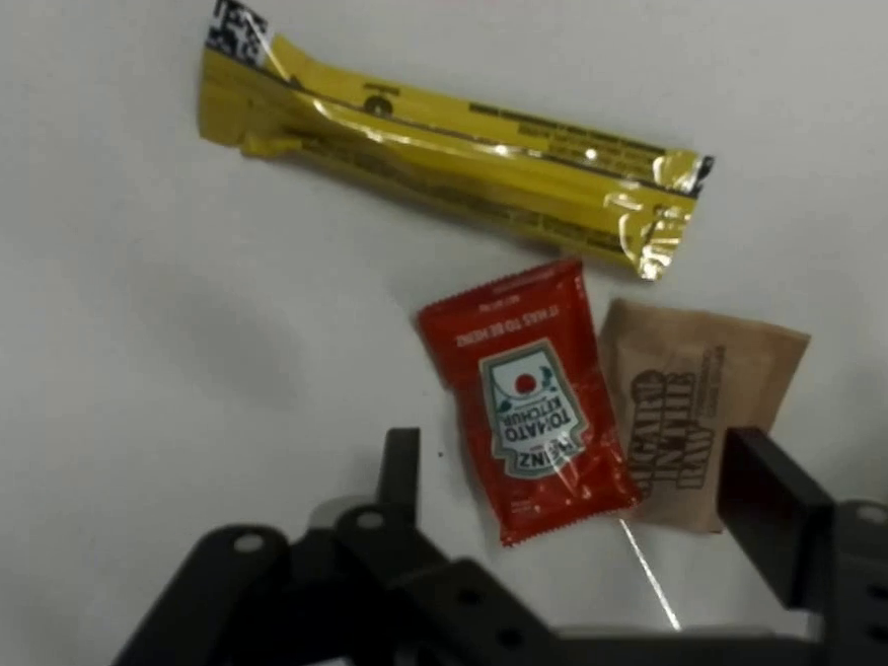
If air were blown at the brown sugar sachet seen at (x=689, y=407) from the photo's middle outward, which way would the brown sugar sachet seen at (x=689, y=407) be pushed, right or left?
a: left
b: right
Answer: b
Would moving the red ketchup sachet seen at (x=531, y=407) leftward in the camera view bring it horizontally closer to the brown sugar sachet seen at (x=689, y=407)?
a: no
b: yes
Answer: a
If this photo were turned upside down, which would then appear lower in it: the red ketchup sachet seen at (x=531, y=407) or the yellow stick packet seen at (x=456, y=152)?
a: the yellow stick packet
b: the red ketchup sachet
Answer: a
